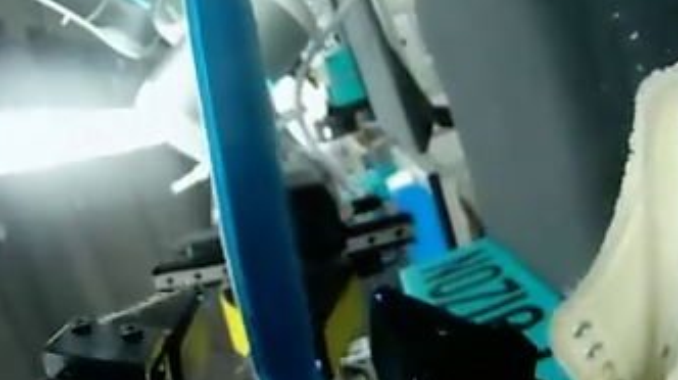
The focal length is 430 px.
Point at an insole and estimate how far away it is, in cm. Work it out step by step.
Pixel: (246, 254)
Edge pixels: (230, 277), (300, 263)
Span in pixels = √((300 − 230)² + (277 − 263)²) = 71 px
Real span ≈ 1.5 cm
Distance = focal length × real span ÷ span in pixels = 430 × 1.5 ÷ 71 = 9.1 cm
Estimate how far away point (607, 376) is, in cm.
15.3
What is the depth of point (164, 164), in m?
4.54
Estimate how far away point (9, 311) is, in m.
1.97
